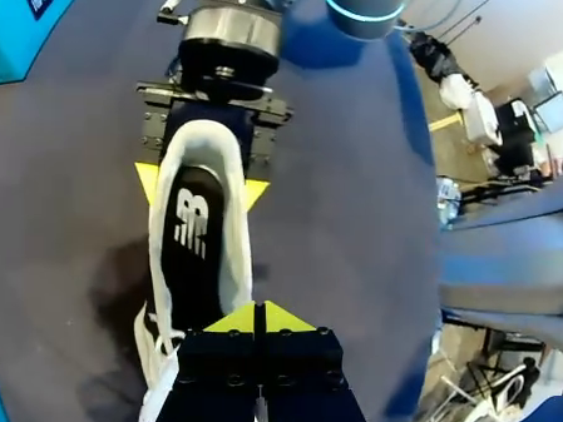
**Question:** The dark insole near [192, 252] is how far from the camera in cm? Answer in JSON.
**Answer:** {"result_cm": 21.8}

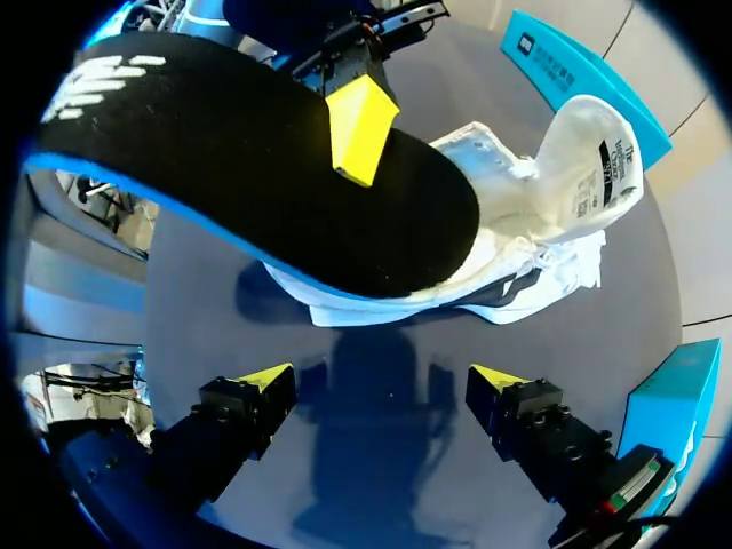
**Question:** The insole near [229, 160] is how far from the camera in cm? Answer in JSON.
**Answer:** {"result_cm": 4.7}

